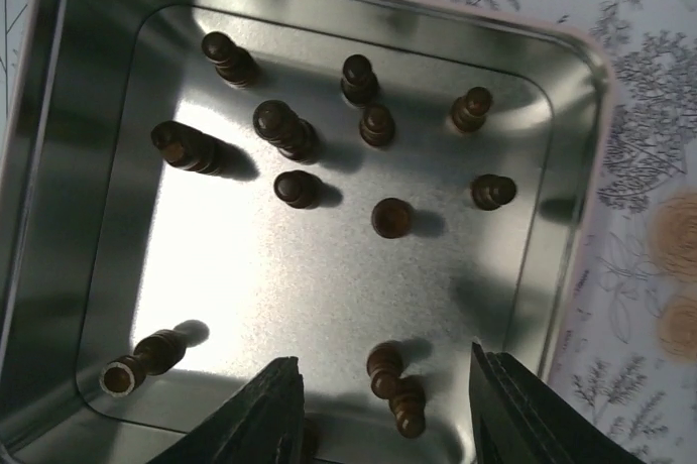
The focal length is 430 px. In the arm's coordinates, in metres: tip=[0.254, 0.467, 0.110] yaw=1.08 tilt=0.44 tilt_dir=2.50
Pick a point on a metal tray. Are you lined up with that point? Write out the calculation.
Metal tray: pixel (585, 77)
Spot straight below the gripper: (383, 303)
Offset right in the image ≈ 0.068 m
Offset up in the image ≈ 0.084 m
Image right, in the arm's axes = (cos(yaw), sin(yaw)) = (cos(1.08), sin(1.08)) = (0.471, 0.882)
Image up, in the arm's axes = (-sin(yaw), cos(yaw)) = (-0.882, 0.471)
Move = offset right × image right + offset up × image up = 0.068 × (0.471, 0.882) + 0.084 × (-0.882, 0.471) = (-0.042, 0.100) m
Goal = tip + move = (0.254, 0.467) + (-0.042, 0.100) = (0.212, 0.567) m
Distance to move = √((-0.042)² + 0.100²) = 0.108 m
Lined up (within 0.02 m)? 0.108 ≥ 0.02, so no
